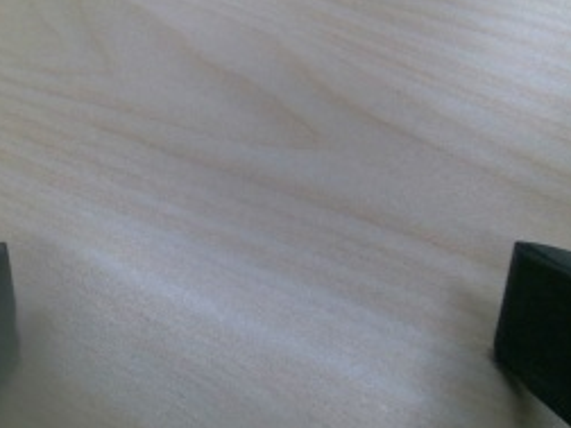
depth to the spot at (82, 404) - 0.11 metres.
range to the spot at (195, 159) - 0.15 metres.
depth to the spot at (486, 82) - 0.17 metres.
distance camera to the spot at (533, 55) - 0.18 metres.
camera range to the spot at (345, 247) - 0.14 metres.
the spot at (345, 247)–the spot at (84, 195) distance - 0.08 metres.
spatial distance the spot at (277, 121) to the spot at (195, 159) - 0.03 metres.
